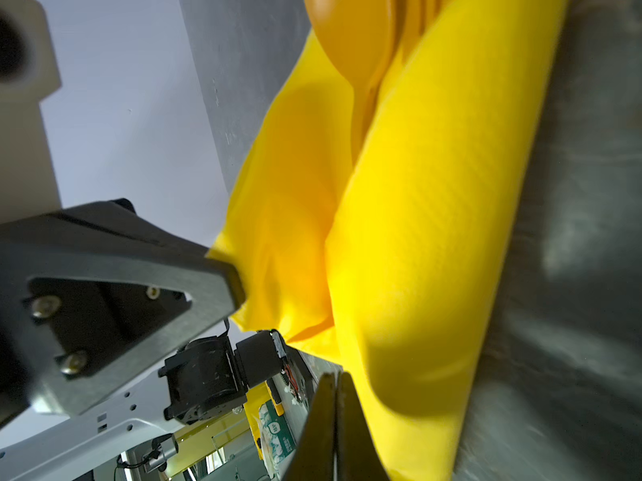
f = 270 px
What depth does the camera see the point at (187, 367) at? around 34.8 cm
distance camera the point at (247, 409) around 72.2 cm
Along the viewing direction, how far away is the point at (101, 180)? around 50.9 cm
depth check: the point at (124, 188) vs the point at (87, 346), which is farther the point at (124, 188)
